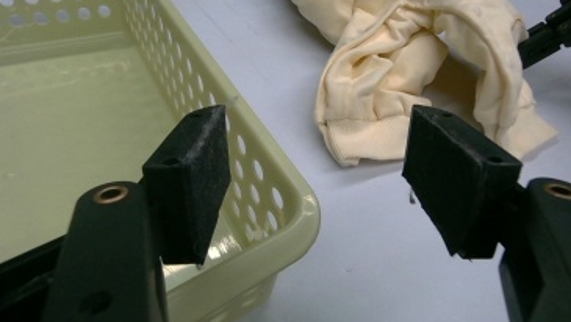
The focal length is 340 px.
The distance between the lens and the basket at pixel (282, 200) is 14 centimetres.
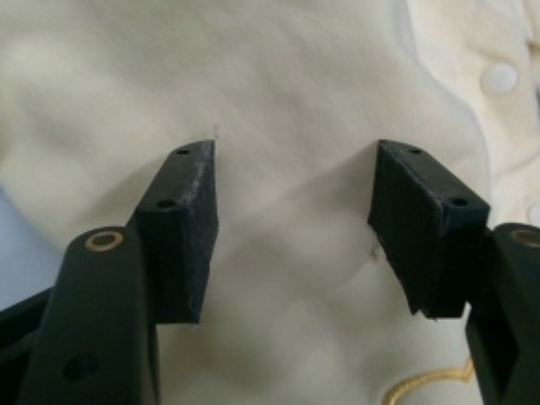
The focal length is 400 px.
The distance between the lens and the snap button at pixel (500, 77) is 18 centimetres.
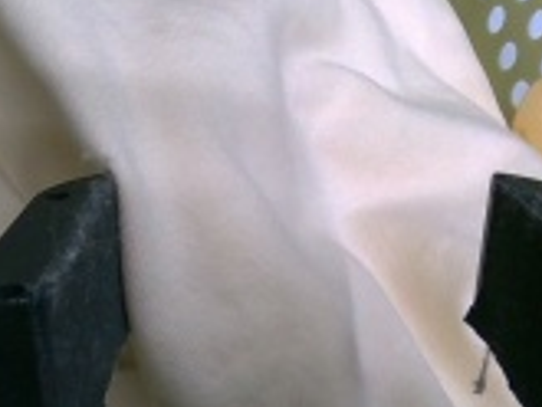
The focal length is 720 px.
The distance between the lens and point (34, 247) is 9 centimetres.
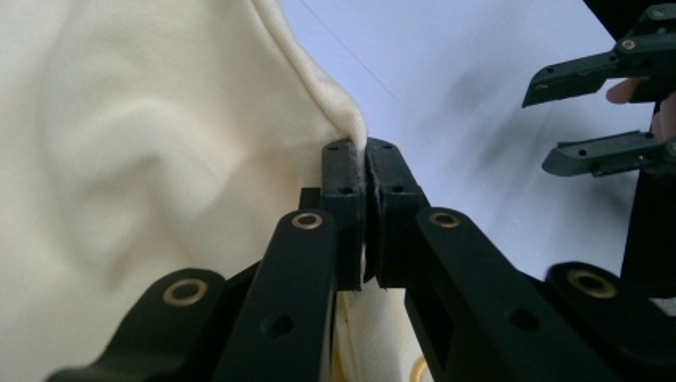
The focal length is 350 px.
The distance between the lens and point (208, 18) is 16 centimetres.
